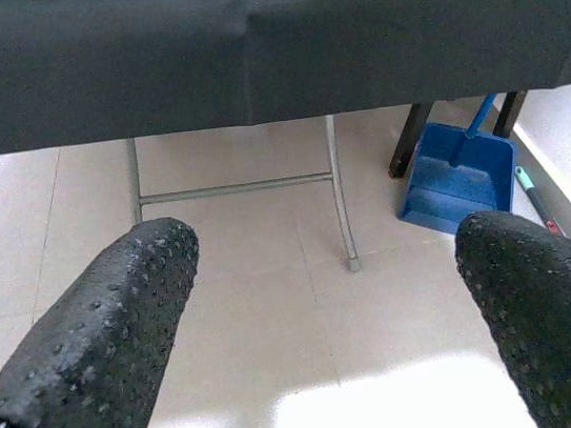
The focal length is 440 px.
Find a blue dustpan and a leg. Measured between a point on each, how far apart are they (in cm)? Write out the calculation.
Blue dustpan: at (462, 167), depth ≈ 101.1 cm
Leg: at (402, 160), depth ≈ 97.6 cm
Offset across the image ≈ 14.8 cm
Depth offset = 101.1 − 97.6 = 3.5 cm
Straight-line distance = √(offset across the image² + depth offset²) = √(14.8² + 3.5²) = 15.2 cm
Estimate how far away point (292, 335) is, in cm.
84.5
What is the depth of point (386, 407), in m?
0.783
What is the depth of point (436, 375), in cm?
81.0
